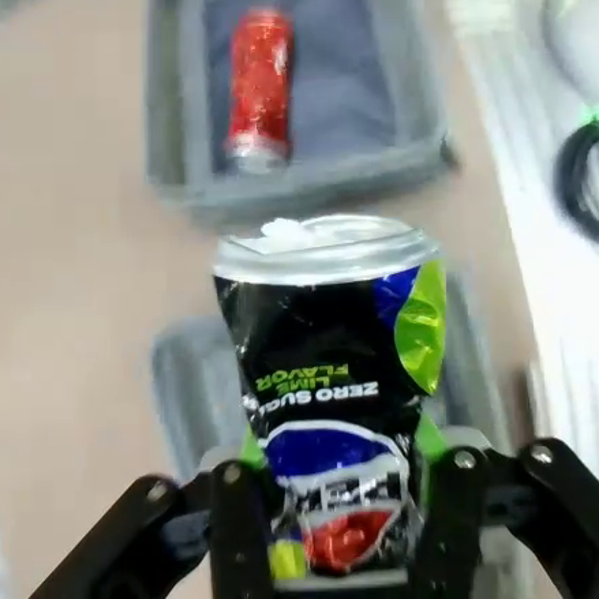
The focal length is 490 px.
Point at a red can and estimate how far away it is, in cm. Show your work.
Position in the image: (258, 145)
Opposite edges: (233, 90), (289, 91)
Apparent span = sqrt((289 - 233)**2 + (91 - 90)**2) = 56 px
Actual span ~ 4.7 cm
Depth = focal length * actual span / apparent span = 490 * 4.7 / 56 = 41.1 cm
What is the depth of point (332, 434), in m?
0.109
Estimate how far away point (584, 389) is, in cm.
49.3
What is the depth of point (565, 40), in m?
0.480
